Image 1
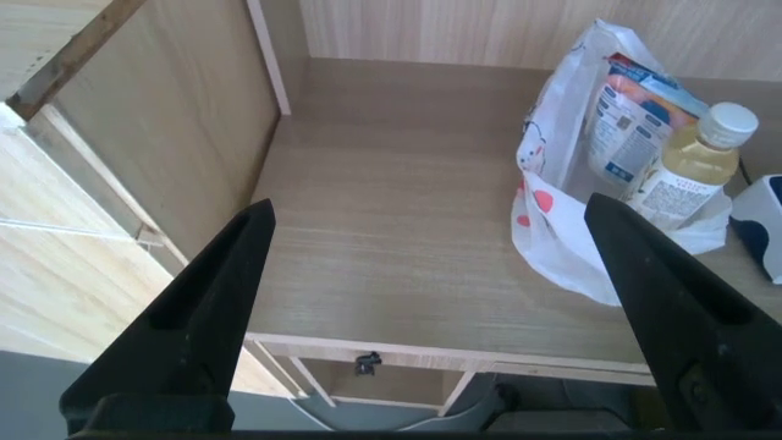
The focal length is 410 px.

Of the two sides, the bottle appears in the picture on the right.
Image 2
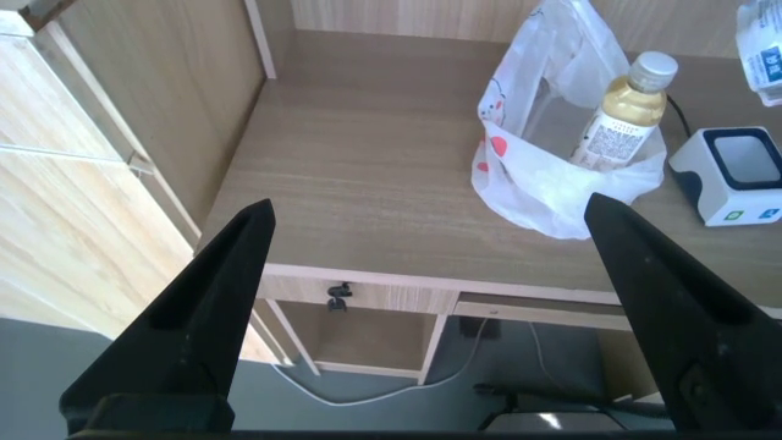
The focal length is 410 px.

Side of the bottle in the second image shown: right.
